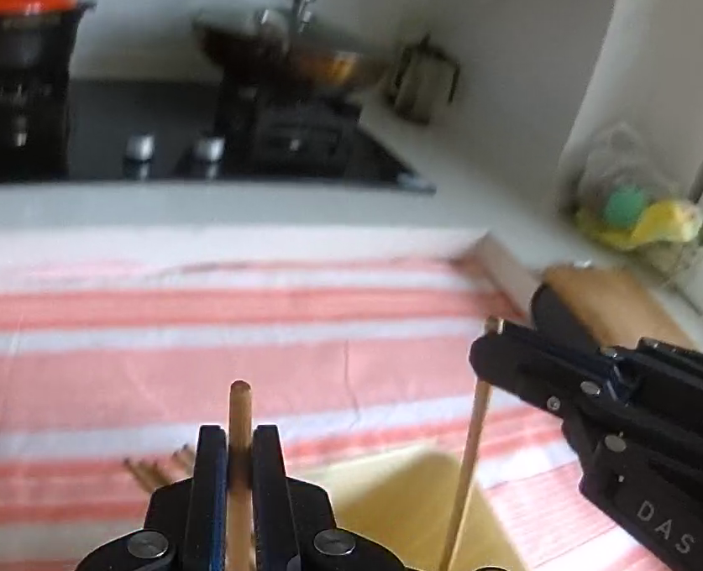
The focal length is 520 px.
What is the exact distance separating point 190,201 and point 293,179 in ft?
0.524

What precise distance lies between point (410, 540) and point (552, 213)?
72.9cm

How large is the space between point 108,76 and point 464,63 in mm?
719

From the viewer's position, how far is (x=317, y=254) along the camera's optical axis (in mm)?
598

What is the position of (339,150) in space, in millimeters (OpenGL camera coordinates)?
(-13, 206, -780)

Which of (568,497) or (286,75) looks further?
(286,75)

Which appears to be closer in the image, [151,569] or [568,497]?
[151,569]

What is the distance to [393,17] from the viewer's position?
106.6 cm

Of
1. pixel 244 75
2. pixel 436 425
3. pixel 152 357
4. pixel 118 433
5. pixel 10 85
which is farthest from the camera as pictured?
pixel 244 75

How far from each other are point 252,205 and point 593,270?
18.96 inches

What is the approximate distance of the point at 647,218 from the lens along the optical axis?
74.5 cm

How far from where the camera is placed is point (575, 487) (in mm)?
448

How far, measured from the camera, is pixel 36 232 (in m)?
0.419

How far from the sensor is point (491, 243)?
0.707 metres

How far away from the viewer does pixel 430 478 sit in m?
0.274

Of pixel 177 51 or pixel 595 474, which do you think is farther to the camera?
pixel 177 51

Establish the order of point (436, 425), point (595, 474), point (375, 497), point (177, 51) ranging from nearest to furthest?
point (595, 474) < point (375, 497) < point (436, 425) < point (177, 51)

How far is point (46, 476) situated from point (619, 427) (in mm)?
337

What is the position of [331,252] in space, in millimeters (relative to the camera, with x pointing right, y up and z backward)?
(-23, 39, -606)

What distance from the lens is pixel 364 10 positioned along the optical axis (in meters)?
1.026

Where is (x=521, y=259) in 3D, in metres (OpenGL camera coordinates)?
(0.231, 0.036, -0.676)

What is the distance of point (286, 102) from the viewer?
72.3 centimetres

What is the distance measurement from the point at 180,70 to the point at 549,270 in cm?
76.3
